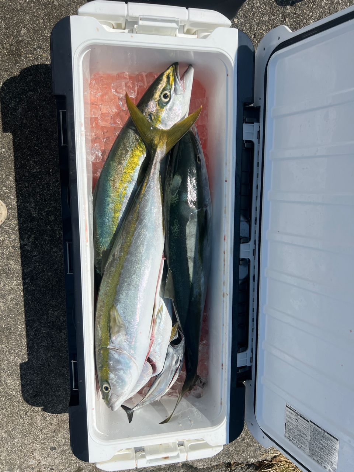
How long is the cooler latch seen at (160,455) in actual size? 30.0cm
